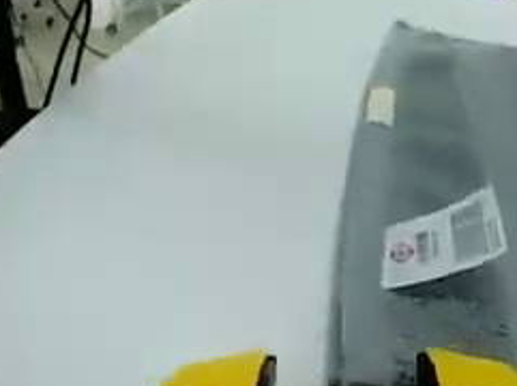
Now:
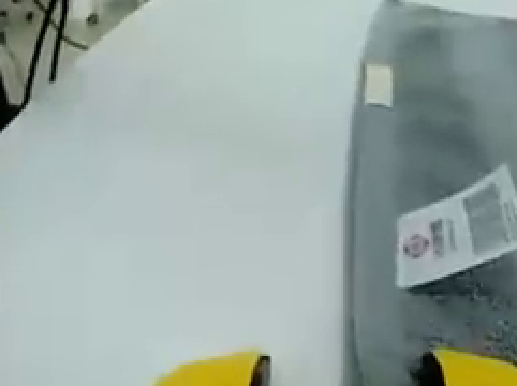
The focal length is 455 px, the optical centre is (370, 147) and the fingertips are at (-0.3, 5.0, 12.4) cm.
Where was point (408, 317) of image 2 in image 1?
[392, 318]
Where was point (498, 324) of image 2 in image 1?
[474, 328]
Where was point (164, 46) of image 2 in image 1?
[180, 59]
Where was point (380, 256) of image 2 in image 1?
[368, 260]
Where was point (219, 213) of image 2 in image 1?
[222, 217]
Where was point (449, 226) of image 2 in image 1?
[433, 236]
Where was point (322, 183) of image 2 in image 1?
[320, 193]
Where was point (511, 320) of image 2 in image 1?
[486, 325]
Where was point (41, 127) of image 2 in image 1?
[57, 131]
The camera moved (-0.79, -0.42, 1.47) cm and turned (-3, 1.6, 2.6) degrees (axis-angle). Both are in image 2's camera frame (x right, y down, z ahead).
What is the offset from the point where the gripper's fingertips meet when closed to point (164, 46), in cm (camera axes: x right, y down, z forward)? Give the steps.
In image 1: (180, 59)
Lens distortion: too large to triangulate
Estimated depth ≈ 28.2 cm
Right of the camera ≈ -14.0 cm
Down from the camera ≈ -6.9 cm
Offset = (right, down, depth) - fingertips = (-14.0, -6.9, 28.2) - (-0.3, 5.0, 12.4) = (-13.7, -11.9, 15.8) cm
Between the fingers? no
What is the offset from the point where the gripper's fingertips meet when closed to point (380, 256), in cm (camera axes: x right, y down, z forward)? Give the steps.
In image 1: (368, 260)
Lens distortion: small
With the camera's turn undone = (368, 260) rotated by (3, -1.6, -2.6) degrees = (360, 235)
Parallax in y = 235 - 256 = -21 px
Pixels from centre = 235 - 147 = 88 px
Depth = (focal length * move down - pixels from centre * move ahead) / parallax = (455 * (-0.42) - 88 * 1.47) / (-21) = (-191.1 - 129.36) / (-21) = -320.46 / (-21) = 15.3 cm
Right of the camera = (x - centre x) * depth / focal length = (380 - 370) * 15.3 / 455 = 0.3 cm
Down from the camera = (y - centre y) * depth / focal length = (256 - 147) * 15.3 / 455 = 3.7 cm
Offset = (right, down, depth) - fingertips = (0.3, 3.7, 15.3) - (-0.3, 5.0, 12.4) = (0.6, -1.3, 2.9) cm
Between the fingers? no
